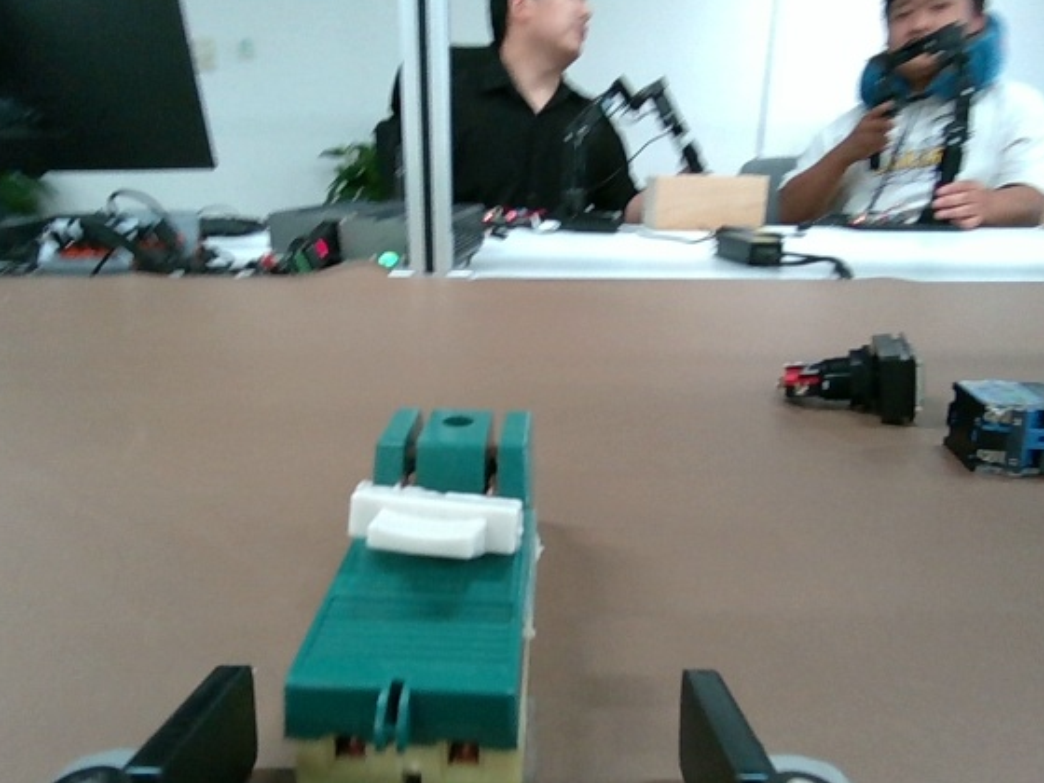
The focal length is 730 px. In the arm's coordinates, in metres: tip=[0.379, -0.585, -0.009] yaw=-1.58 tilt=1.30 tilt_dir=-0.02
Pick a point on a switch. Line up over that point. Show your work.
Switch: pixel (420, 640)
Spot straight below the gripper: (467, 708)
Offset right in the image ≈ -0.008 m
Offset up in the image ≈ -0.014 m, after correcting for the viewing angle (in raw pixels, the point is above the landing spot)
Image right, in the arm's axes = (cos(yaw), sin(yaw)) = (cos(-1.58), sin(-1.58)) = (-0.009, -1.000)
Image up, in the arm's axes = (-sin(yaw), cos(yaw)) = (1.000, -0.009)
Move = offset right × image right + offset up × image up = -0.008 × (-0.009, -1.000) + (-0.014) × (1.000, -0.009) = (-0.014, 0.008) m
New position = tip + move = (0.379, -0.585) + (-0.014, 0.008) = (0.365, -0.577) m
Length of the move = √((-0.014)² + 0.008²) = 0.016 m
Lined up before moving (within 0.02 m)? 0.016 < 0.02, so yes
